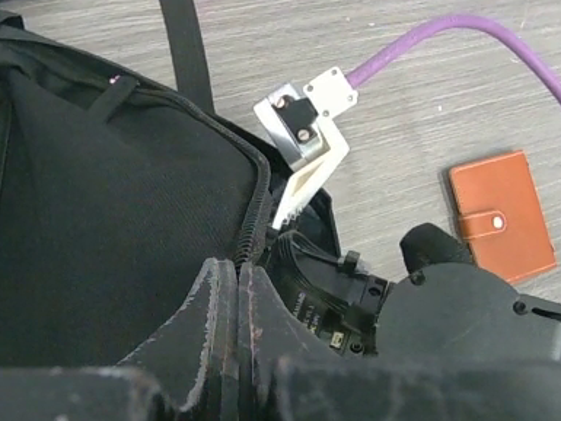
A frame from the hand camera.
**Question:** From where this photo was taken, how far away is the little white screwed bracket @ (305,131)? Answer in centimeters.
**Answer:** 26.9

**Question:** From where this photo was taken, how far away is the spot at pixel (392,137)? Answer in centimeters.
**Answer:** 47.2

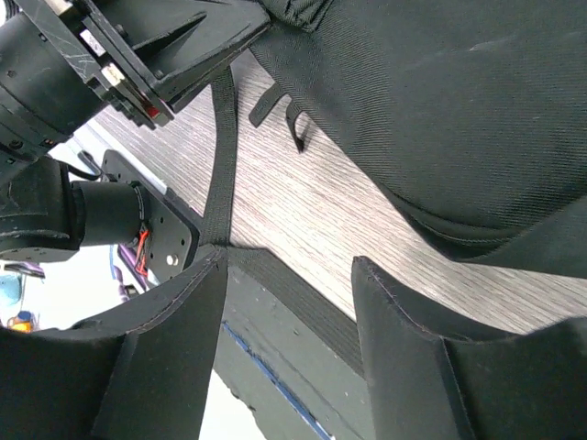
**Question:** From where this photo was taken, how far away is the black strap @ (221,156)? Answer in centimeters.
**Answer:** 29.4

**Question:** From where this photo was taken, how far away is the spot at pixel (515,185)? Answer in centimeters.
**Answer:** 13.9

